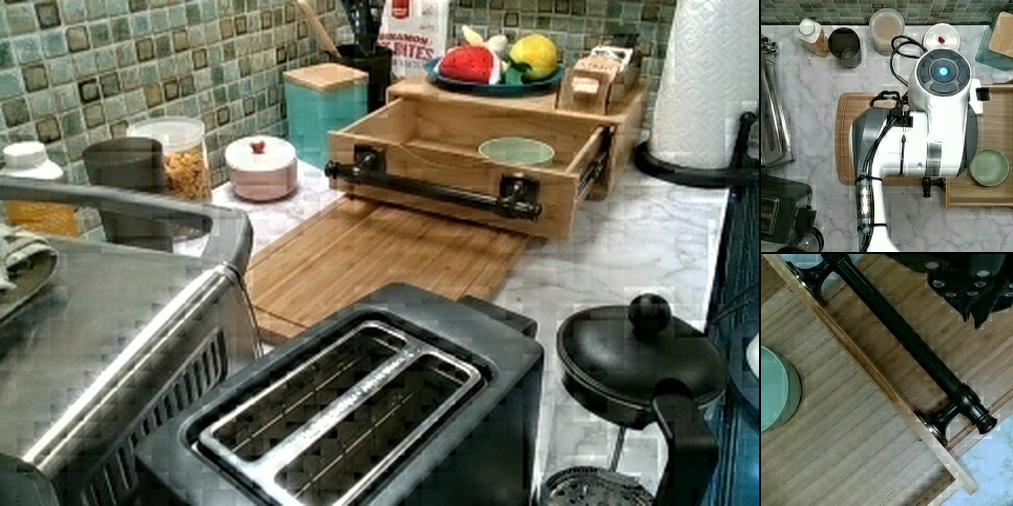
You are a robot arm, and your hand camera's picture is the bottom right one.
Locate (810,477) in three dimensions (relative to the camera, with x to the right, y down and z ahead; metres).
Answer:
(-0.098, 0.126, 0.429)

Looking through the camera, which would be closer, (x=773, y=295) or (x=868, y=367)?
(x=868, y=367)

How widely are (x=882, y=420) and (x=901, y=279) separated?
0.19 m

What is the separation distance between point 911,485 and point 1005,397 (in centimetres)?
16.4

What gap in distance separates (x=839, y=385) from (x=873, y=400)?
5.0 cm

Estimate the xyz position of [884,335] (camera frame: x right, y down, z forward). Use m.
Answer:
(-0.004, -0.061, 0.440)

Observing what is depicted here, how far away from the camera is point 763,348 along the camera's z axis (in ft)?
1.33

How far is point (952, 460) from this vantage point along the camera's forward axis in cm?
31.6

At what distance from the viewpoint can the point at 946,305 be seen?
43.4 cm

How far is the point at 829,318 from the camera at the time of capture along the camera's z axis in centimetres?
35.9

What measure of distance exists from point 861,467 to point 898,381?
0.12 metres

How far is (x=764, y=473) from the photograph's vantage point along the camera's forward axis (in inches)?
17.24

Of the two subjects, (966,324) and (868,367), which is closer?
(868,367)

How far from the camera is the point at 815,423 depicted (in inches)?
17.09

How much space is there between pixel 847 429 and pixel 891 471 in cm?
7.8

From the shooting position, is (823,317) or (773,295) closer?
(823,317)

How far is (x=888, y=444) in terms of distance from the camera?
418mm

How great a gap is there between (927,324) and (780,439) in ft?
0.81

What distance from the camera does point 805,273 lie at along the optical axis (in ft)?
1.31

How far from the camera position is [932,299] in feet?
1.44

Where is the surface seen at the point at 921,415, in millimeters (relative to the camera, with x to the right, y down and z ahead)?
(36, 37, 343)
